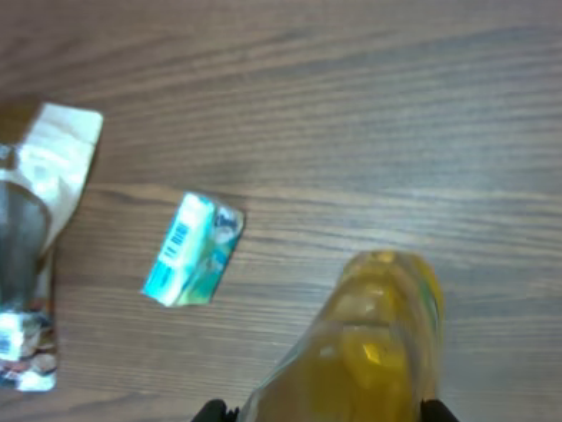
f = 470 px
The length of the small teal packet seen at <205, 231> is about 75 millimeters.
